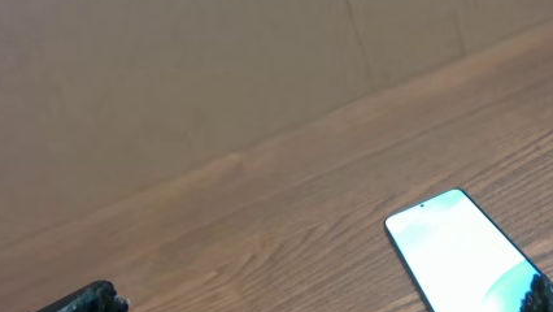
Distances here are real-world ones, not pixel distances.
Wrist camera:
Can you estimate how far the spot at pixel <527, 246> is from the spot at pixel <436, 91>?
That's roughly 30.7 cm.
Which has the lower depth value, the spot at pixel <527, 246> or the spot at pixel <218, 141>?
Closer: the spot at pixel <527, 246>
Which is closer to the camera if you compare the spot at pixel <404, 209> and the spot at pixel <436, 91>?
The spot at pixel <404, 209>, by the look of it.
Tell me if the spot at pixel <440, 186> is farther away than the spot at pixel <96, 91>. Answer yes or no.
No.
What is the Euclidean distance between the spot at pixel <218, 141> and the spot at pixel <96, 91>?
Just about 17.4 cm.
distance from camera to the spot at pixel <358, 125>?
Looks like 55.4 cm.
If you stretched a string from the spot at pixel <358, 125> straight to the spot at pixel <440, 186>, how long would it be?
Approximately 19.1 cm.
